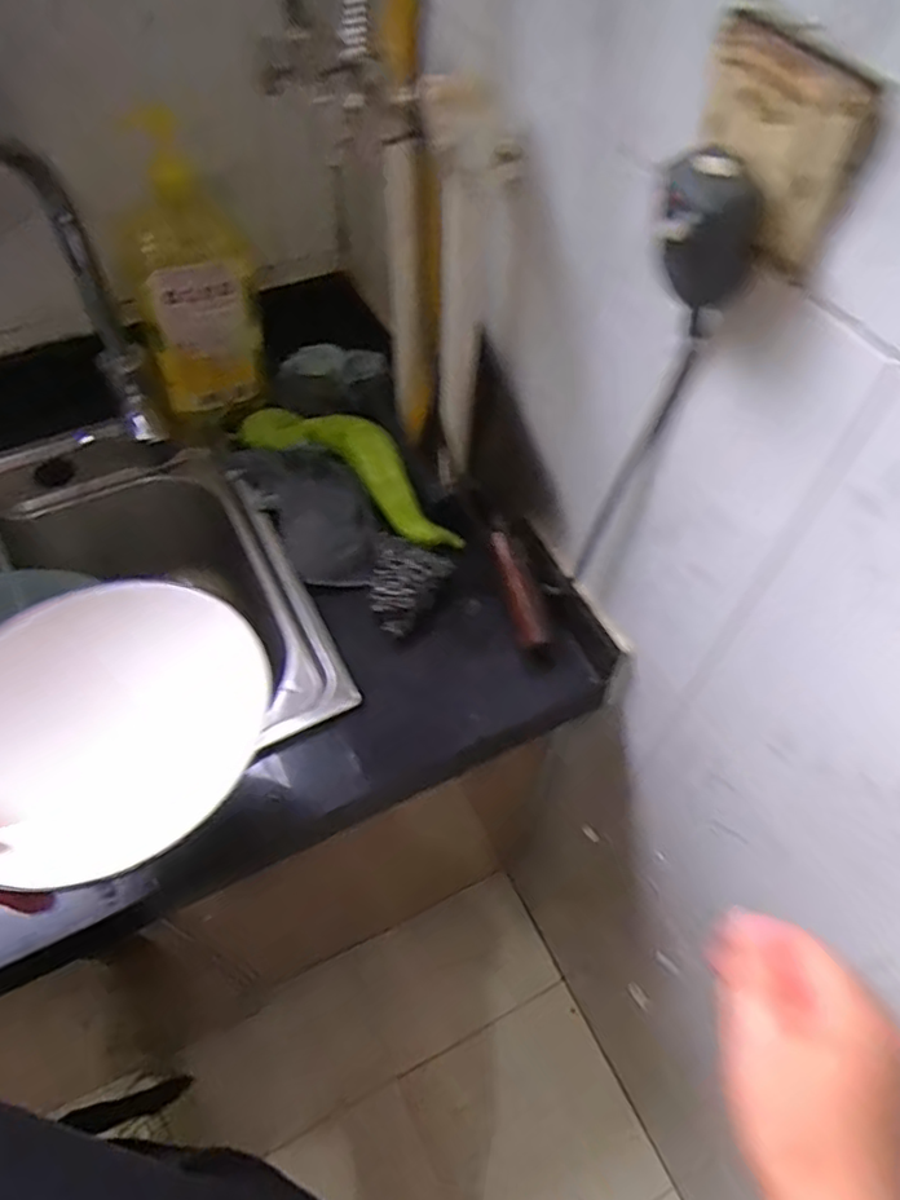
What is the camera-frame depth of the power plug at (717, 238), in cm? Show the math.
Edge pixels: (715, 146), (700, 310)
True span across the view ≈ 7.7 cm
Span in pixels = sqrt((715 - 700)^2 + (310 - 146)^2) = 165 px
Focal length ≈ 750 px
Distance = focal length * true span / span in pixels = 750 * 7.7 / 165 = 35.0 cm
